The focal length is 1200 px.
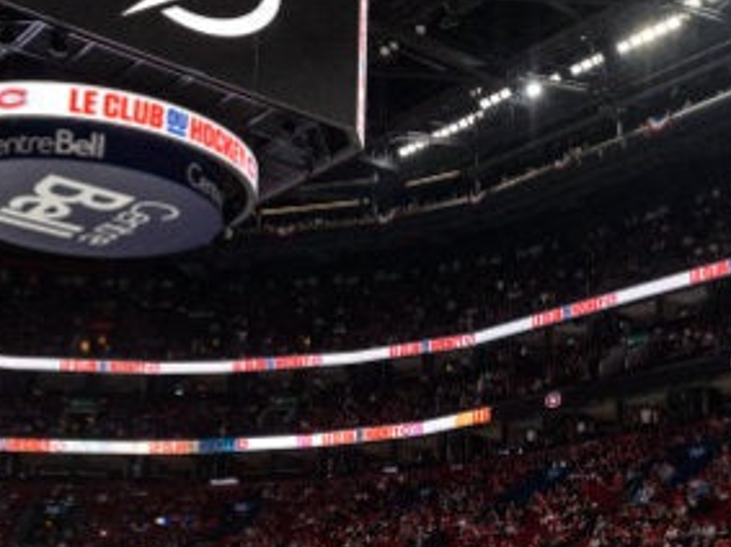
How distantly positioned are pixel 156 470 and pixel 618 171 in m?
23.8

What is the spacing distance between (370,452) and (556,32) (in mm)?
24770

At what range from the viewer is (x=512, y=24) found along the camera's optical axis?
28.6 meters

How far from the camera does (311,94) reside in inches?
531

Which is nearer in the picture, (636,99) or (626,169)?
(636,99)

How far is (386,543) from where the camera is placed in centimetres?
3808

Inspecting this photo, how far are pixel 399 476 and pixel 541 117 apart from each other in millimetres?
15029

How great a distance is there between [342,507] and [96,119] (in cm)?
3190

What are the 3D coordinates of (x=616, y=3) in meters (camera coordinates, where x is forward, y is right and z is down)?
(25.09, 5.34, -5.77)

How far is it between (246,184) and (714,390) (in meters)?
27.5

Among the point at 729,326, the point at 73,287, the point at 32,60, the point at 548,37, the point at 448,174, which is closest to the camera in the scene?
the point at 32,60

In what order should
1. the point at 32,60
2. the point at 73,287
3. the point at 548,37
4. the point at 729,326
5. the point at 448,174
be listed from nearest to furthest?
1. the point at 32,60
2. the point at 548,37
3. the point at 729,326
4. the point at 448,174
5. the point at 73,287

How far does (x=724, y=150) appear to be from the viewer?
4004 centimetres

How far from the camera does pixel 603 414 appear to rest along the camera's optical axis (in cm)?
4177

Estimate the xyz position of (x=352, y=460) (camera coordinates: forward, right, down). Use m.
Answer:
(48.57, -0.47, 7.51)

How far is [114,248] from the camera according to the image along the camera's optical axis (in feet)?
51.2

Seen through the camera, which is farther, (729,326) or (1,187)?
(729,326)

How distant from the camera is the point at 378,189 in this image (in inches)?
1782

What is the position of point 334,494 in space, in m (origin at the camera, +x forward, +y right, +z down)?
(44.47, -1.09, 8.09)

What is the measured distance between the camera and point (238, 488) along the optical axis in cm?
4746

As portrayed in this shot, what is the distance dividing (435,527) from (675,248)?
478 inches

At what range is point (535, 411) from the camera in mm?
39433

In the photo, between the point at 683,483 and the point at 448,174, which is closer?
the point at 683,483
